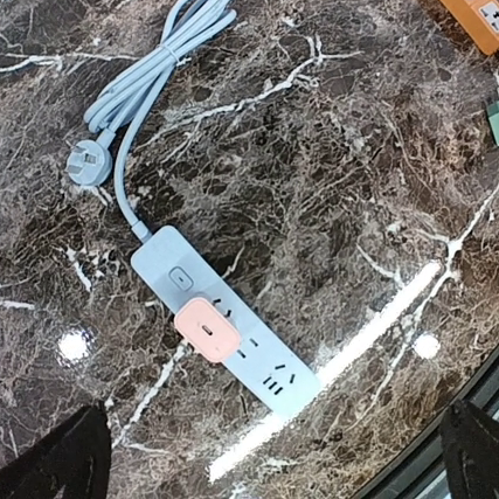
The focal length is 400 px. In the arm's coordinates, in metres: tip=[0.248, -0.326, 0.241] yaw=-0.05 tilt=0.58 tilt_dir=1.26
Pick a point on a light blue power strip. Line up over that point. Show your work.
Light blue power strip: at (168, 264)
Spot straight below the gripper: (238, 340)
Gap right in the picture ≈ -0.048 m
Gap up in the picture ≈ 0.051 m
Picture right, in the arm's axes = (cos(yaw), sin(yaw)) = (cos(-0.05), sin(-0.05)) = (0.999, -0.050)
Picture up, in the arm's axes = (-sin(yaw), cos(yaw)) = (0.050, 0.999)
Move = gap right · picture right + gap up · picture up = -0.048 · (0.999, -0.050) + 0.051 · (0.050, 0.999) = (-0.045, 0.053) m
Target = tip + move = (0.248, -0.326) + (-0.045, 0.053) = (0.203, -0.273) m
Distance to move = √((-0.045)² + 0.053²) = 0.070 m
Lined up before moving (within 0.02 m)? 0.070 ≥ 0.02, so no
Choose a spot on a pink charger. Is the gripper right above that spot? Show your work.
Pink charger: at (202, 324)
Spot straight below the gripper: (238, 340)
Gap right in the picture ≈ -0.023 m
Gap up in the picture ≈ 0.011 m
Picture right, in the arm's axes = (cos(yaw), sin(yaw)) = (cos(-0.05), sin(-0.05)) = (0.999, -0.050)
Picture up, in the arm's axes = (-sin(yaw), cos(yaw)) = (0.050, 0.999)
Move = gap right · picture right + gap up · picture up = -0.023 · (0.999, -0.050) + 0.011 · (0.050, 0.999) = (-0.022, 0.012) m
Target = tip + move = (0.248, -0.326) + (-0.022, 0.012) = (0.226, -0.314) m
Distance to move = √((-0.022)² + 0.012²) = 0.025 m
Lined up (within 0.02 m)? 0.025 ≥ 0.02, so no
